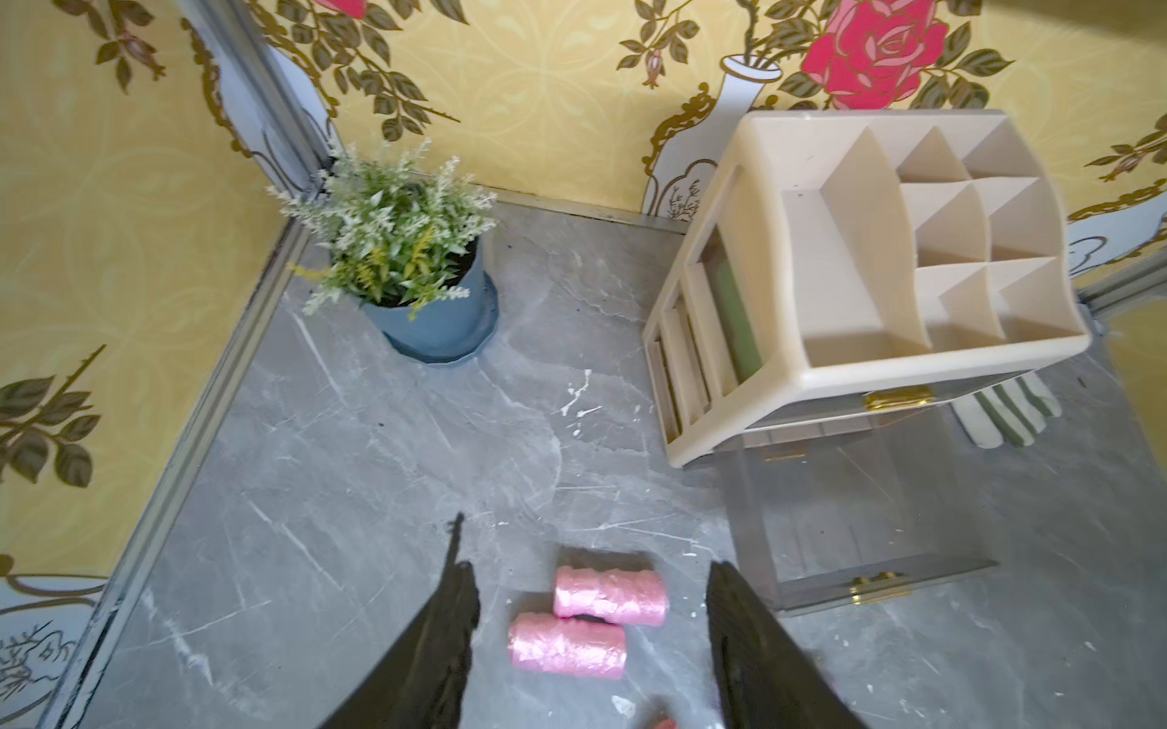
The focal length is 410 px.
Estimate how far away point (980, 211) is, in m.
0.255
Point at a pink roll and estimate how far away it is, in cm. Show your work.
Location: (553, 644)
Edge pixels: (508, 638), (626, 652)
Apparent size = √((626 − 508)² + (652 − 638)²) = 119 px
Physical size ≈ 10.0 cm
Distance from the camera = focal length × physical size / apparent size = 410 × 10.0 / 119 = 34.5 cm
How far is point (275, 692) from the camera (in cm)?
33.9
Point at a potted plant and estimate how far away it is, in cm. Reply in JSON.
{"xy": [399, 223], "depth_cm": 31.8}
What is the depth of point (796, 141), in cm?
27.1
